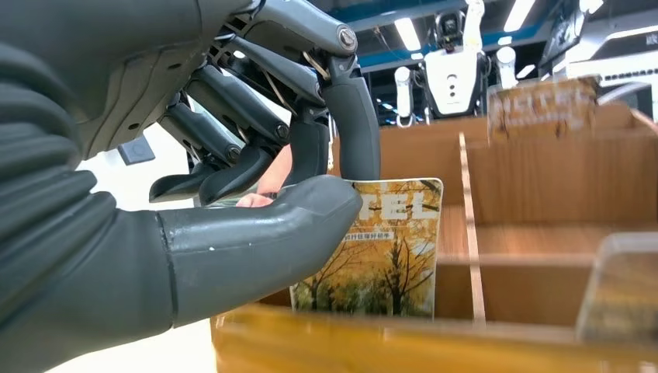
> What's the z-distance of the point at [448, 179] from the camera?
10.1 in.
